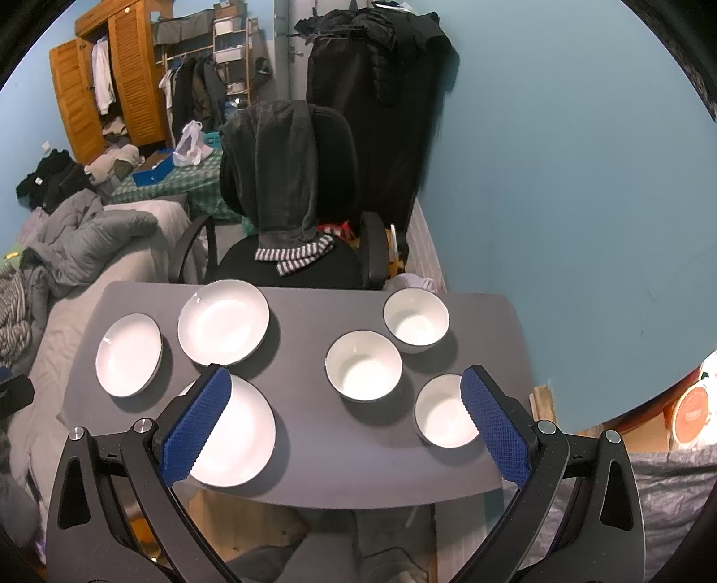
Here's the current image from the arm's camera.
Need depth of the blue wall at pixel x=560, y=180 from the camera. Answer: 336 millimetres
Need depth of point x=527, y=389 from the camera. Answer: 402 millimetres
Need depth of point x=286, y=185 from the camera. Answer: 784 millimetres
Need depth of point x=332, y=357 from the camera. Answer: 383 millimetres
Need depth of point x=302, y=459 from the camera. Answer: 336 millimetres
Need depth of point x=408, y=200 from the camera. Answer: 1193 millimetres
